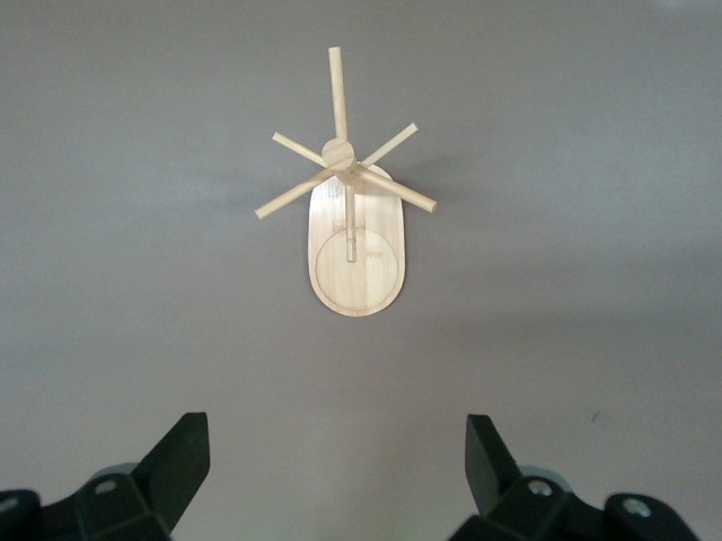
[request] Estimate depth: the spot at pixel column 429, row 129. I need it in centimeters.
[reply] 61.1 cm
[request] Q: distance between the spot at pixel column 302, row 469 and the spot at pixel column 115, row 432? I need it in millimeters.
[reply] 299 mm
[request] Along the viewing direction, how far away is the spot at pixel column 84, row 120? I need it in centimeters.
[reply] 61.9 cm
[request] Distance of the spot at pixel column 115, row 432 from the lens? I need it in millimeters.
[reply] 680 mm
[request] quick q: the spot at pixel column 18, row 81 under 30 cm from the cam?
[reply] no
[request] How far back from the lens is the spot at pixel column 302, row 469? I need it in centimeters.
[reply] 68.1 cm
